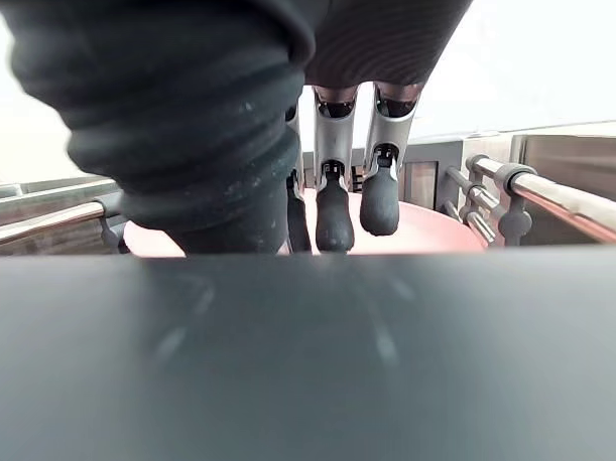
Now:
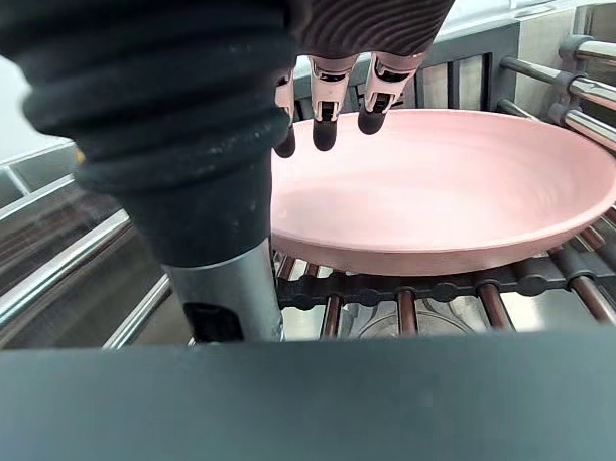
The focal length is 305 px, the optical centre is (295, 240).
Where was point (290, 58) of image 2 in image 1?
on the gripper
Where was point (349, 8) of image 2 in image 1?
on the gripper
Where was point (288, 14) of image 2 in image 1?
on the gripper
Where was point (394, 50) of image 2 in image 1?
on the gripper
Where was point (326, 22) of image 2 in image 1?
on the gripper
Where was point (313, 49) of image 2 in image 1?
on the gripper
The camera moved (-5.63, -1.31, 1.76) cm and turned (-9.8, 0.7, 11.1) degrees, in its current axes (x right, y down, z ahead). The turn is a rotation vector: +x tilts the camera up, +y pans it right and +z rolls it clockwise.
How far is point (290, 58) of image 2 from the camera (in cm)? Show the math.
Match in image 1: it moves with the camera, so can't triangulate
Estimated depth ≈ 5.6 cm
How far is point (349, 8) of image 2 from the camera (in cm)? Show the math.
Match in image 1: it moves with the camera, so can't triangulate
Estimated depth ≈ 5.8 cm
